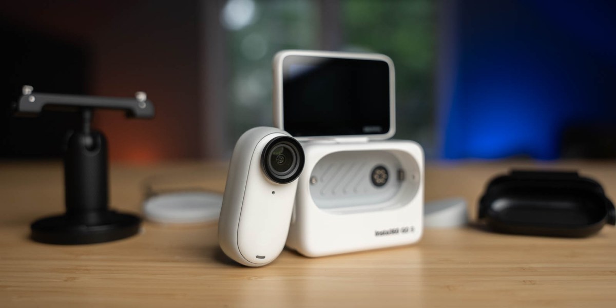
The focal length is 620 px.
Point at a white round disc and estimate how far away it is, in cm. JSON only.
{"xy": [184, 207], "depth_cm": 34.6}
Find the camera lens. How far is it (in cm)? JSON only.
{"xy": [283, 159], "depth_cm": 24.5}
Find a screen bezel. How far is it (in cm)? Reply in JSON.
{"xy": [335, 55], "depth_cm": 27.6}
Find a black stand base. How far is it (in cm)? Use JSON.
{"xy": [84, 228], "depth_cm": 27.9}
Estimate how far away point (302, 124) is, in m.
0.269
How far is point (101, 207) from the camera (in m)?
0.290
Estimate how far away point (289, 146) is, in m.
0.244
